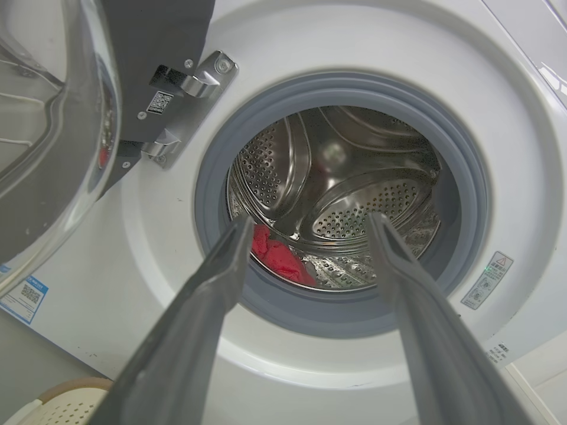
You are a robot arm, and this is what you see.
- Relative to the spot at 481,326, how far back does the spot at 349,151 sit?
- About 318 mm.
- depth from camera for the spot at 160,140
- About 314 mm.
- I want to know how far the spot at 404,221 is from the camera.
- About 731 mm.
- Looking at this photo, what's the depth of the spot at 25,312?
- About 478 mm.
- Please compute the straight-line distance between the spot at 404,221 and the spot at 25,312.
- About 764 mm.
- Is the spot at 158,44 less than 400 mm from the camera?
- Yes.
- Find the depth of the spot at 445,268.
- About 342 mm.
